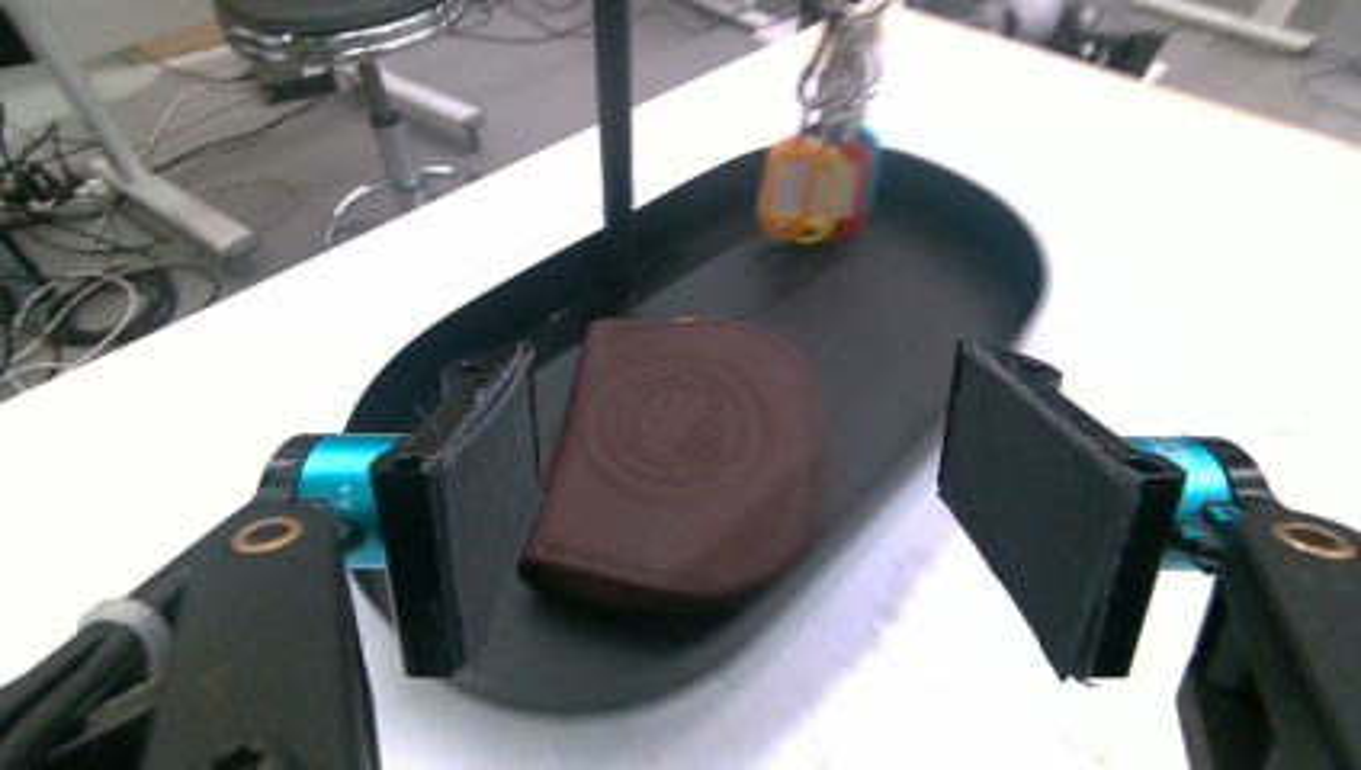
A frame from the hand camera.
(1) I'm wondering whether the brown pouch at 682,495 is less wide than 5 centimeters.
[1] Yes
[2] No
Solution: [2] No
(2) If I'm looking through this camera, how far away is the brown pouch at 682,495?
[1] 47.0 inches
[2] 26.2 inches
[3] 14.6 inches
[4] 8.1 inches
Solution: [4] 8.1 inches
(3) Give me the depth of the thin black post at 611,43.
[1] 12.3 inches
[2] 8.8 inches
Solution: [2] 8.8 inches
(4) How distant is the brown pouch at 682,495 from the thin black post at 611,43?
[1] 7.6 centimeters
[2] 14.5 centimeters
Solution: [2] 14.5 centimeters
